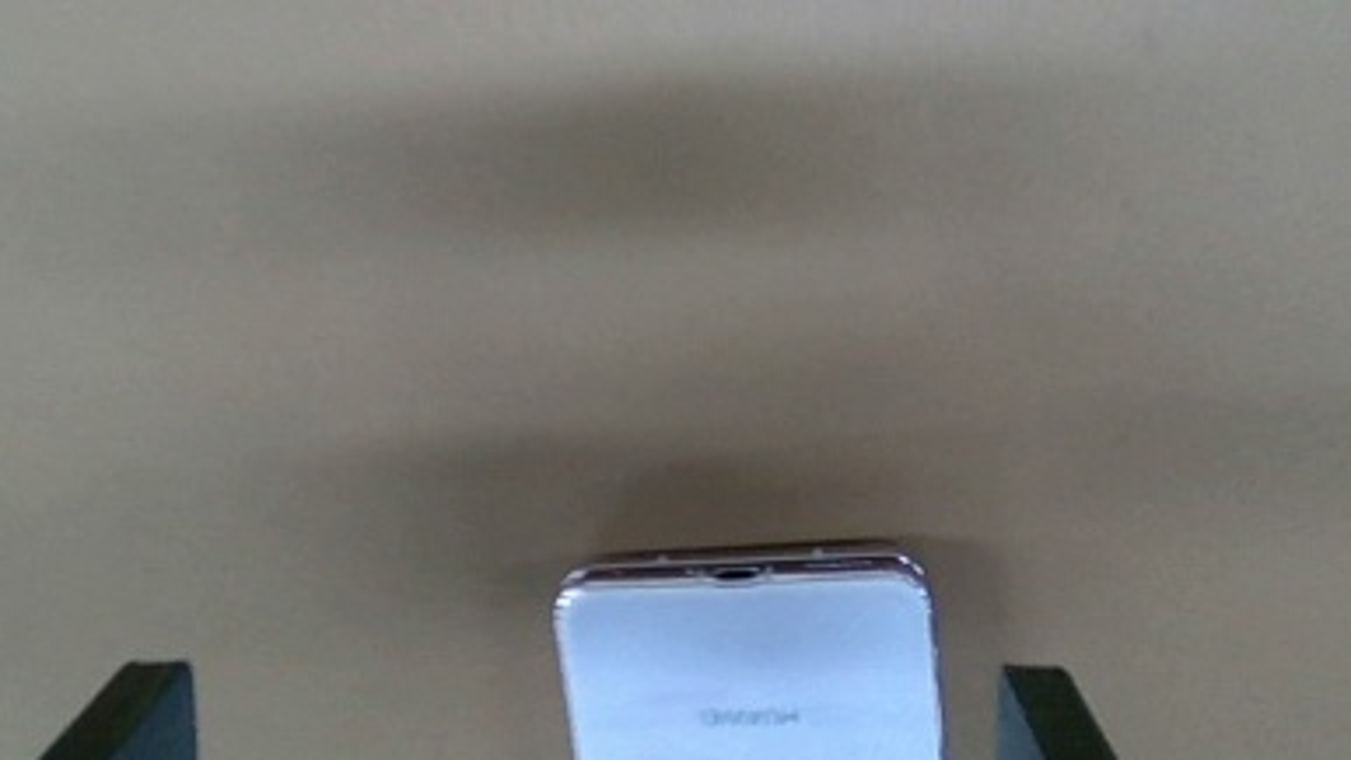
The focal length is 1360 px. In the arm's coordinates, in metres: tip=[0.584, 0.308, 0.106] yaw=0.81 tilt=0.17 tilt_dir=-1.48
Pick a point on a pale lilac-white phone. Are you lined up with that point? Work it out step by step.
Pale lilac-white phone: pixel (747, 684)
Going straight down, the gripper lands at: (693, 372)
Offset right in the image ≈ 0.012 m
Offset up in the image ≈ -0.058 m
Image right, in the arm's axes = (cos(yaw), sin(yaw)) = (cos(0.81), sin(0.81)) = (0.689, 0.724)
Image up, in the arm's axes = (-sin(yaw), cos(yaw)) = (-0.724, 0.689)
Move = offset right · image right + offset up · image up = 0.012 · (0.689, 0.724) + (-0.058) · (-0.724, 0.689) = (0.050, -0.031) m
New position = tip + move = (0.584, 0.308) + (0.050, -0.031) = (0.634, 0.277) m
Length of the move = √(0.050² + (-0.031)²) = 0.059 m
Lined up (within 0.02 m)? 0.059 ≥ 0.02, so no
